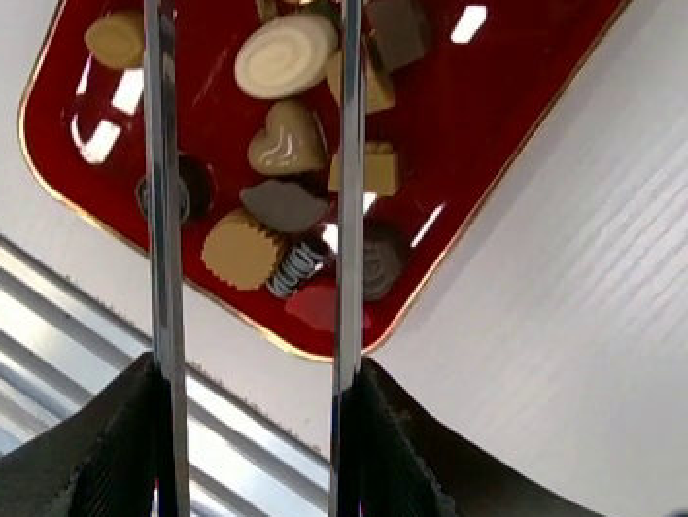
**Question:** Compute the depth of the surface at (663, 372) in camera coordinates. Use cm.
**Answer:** About 28.8 cm

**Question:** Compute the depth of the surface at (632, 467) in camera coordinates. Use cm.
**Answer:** About 30.2 cm

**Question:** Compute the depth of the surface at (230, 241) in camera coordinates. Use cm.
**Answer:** About 28.2 cm

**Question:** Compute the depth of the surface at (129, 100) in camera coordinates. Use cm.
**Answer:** About 29.2 cm

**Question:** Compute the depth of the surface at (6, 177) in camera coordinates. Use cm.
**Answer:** About 31.6 cm

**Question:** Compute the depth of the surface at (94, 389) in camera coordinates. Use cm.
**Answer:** About 34.2 cm

